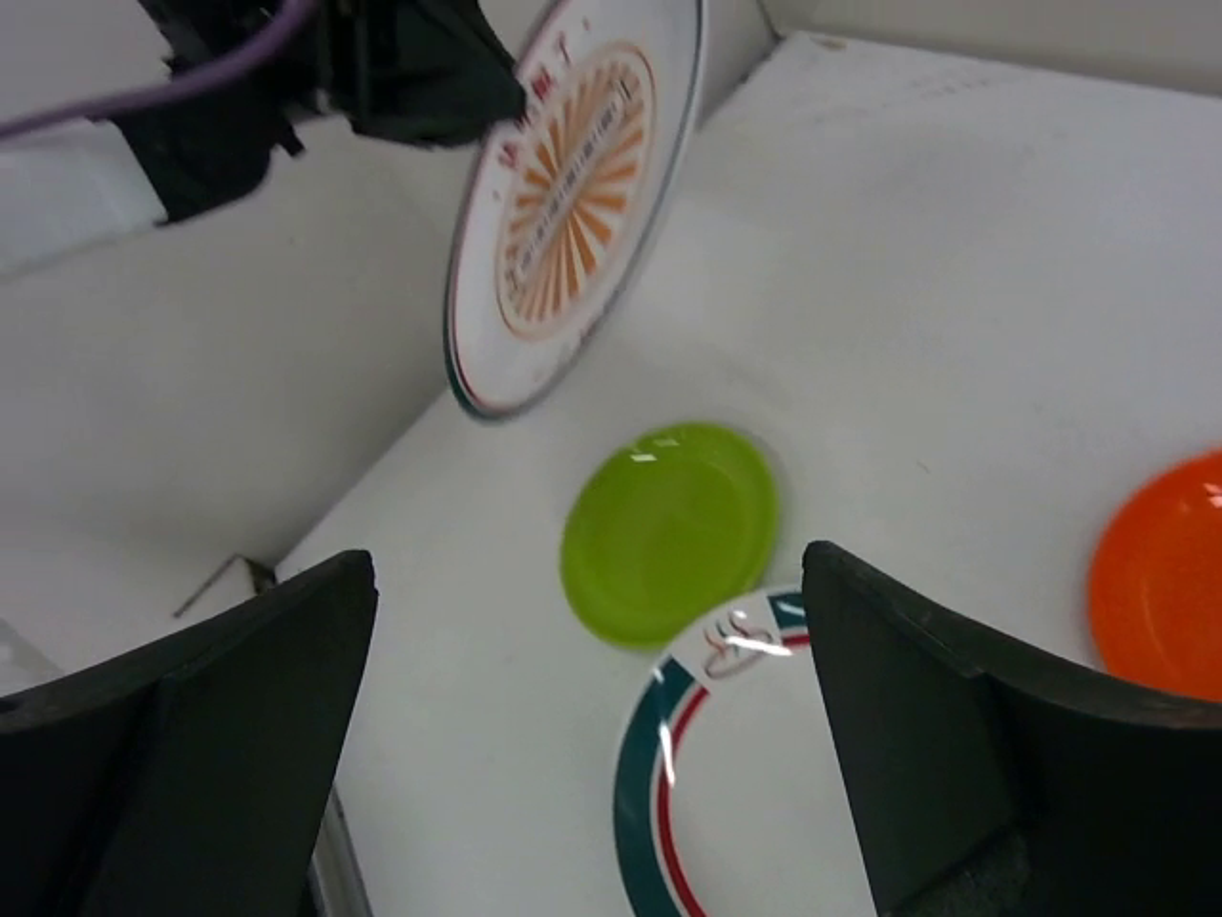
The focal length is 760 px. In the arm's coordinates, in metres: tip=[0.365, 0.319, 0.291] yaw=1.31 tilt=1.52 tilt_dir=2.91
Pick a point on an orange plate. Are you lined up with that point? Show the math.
Orange plate: at (1156, 568)
Going straight down, the gripper lands at: (899, 815)
Offset right in the image ≈ 0.131 m
Offset up in the image ≈ 0.082 m
Image right, in the arm's axes = (cos(yaw), sin(yaw)) = (cos(1.31), sin(1.31)) = (0.258, 0.966)
Image up, in the arm's axes = (-sin(yaw), cos(yaw)) = (-0.966, 0.258)
Move = offset right × image right + offset up × image up = 0.131 × (0.258, 0.966) + 0.082 × (-0.966, 0.258) = (-0.045, 0.148) m
Target = tip + move = (0.365, 0.319) + (-0.045, 0.148) = (0.320, 0.467) m
Length of the move = √((-0.045)² + 0.148²) = 0.155 m
Lined up (within 0.02 m)? 0.155 ≥ 0.02, so no
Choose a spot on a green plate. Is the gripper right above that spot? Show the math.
Green plate: at (673, 524)
Going straight down, the gripper lands at: (899, 815)
Offset right in the image ≈ -0.098 m
Offset up in the image ≈ 0.180 m
Image right, in the arm's axes = (cos(yaw), sin(yaw)) = (cos(1.31), sin(1.31)) = (0.258, 0.966)
Image up, in the arm's axes = (-sin(yaw), cos(yaw)) = (-0.966, 0.258)
Move = offset right × image right + offset up × image up = -0.098 × (0.258, 0.966) + 0.180 × (-0.966, 0.258) = (-0.199, -0.048) m
Target = tip + move = (0.365, 0.319) + (-0.199, -0.048) = (0.166, 0.271) m
Length of the move = √((-0.199)² + (-0.048)²) = 0.205 m
Lined up (within 0.02 m)? 0.205 ≥ 0.02, so no
